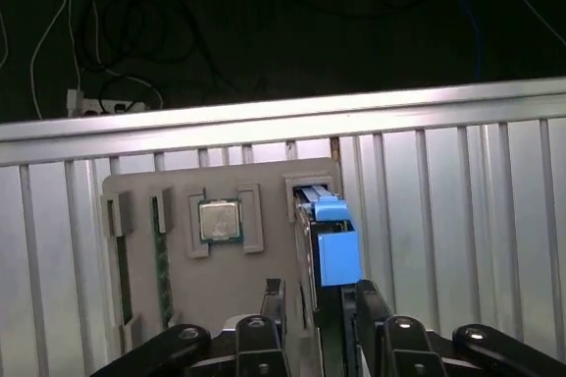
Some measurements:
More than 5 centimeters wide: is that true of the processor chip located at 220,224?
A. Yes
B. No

B. No

